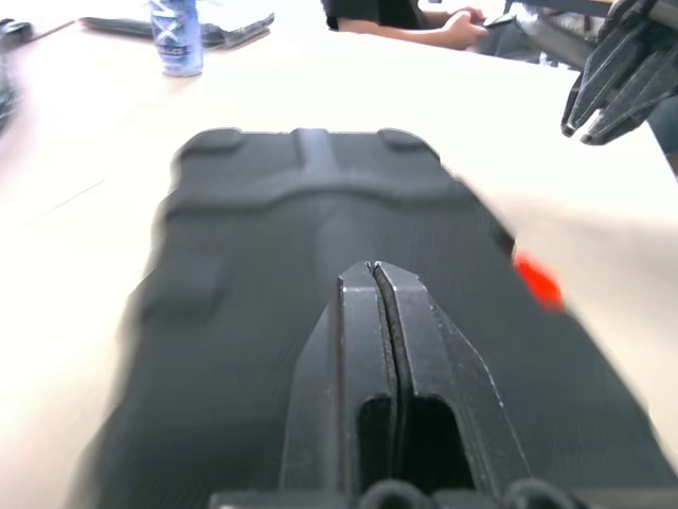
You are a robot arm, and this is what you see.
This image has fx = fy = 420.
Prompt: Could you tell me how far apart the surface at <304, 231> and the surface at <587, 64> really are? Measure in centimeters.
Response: That's roughly 14.5 centimeters.

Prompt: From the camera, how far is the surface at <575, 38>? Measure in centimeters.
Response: Its depth is about 20.7 centimeters.

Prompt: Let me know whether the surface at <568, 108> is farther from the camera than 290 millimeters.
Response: no

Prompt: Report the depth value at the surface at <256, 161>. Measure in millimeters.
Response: 234 millimeters or so.

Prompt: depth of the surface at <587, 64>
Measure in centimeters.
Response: Its depth is about 18.2 centimeters.

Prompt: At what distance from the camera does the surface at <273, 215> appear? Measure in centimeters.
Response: Its depth is about 18.1 centimeters.

